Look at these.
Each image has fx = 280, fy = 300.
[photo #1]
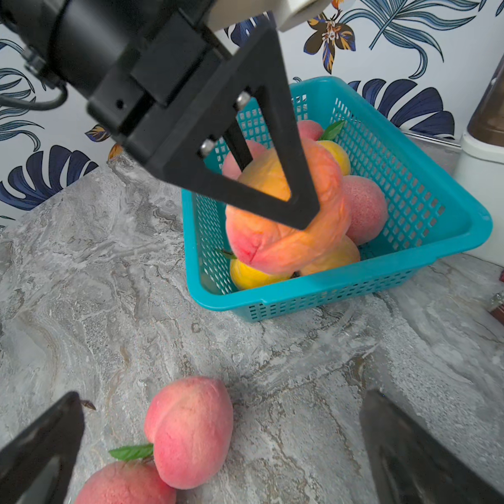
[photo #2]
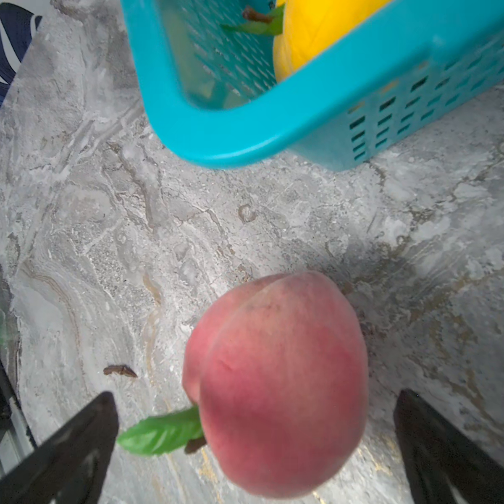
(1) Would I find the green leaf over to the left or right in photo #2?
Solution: Left.
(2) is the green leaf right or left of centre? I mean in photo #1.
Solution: Left.
